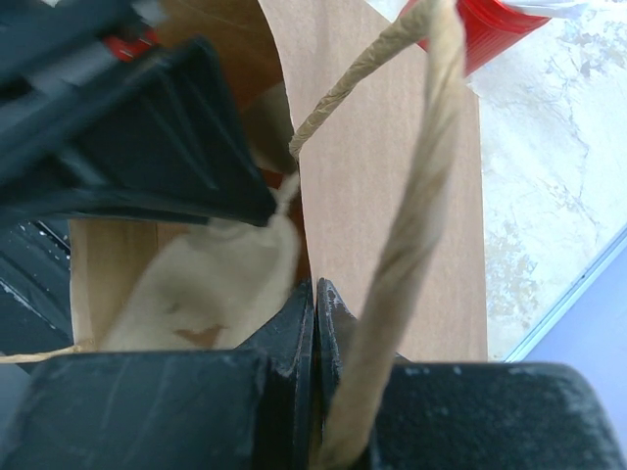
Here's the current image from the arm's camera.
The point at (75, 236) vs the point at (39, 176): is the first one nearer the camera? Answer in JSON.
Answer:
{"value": false}
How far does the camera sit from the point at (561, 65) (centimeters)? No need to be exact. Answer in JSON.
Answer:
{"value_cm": 46}
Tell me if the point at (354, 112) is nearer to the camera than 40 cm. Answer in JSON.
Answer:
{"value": true}
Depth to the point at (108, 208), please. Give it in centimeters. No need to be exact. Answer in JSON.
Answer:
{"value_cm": 15}
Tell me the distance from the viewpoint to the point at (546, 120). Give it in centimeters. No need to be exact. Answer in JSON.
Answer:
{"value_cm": 47}
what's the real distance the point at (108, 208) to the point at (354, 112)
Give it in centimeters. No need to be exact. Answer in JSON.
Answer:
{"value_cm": 12}
